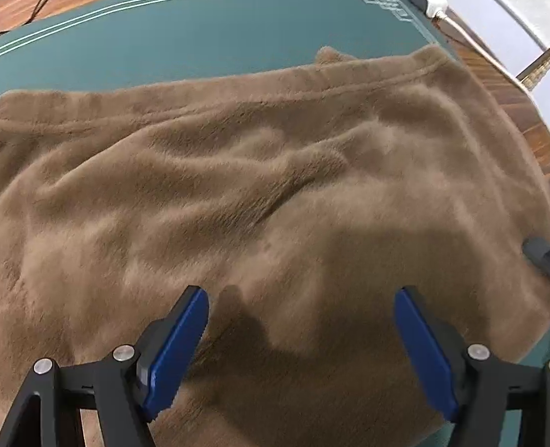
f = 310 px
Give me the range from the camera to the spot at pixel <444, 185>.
18.9 centimeters.
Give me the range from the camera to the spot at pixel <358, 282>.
15.4 centimeters.
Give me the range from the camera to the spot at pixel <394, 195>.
17.8 centimeters.
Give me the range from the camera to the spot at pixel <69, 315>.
12.4 centimeters.
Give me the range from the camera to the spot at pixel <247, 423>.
12.4 centimeters.
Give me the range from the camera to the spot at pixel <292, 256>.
15.4 centimeters.
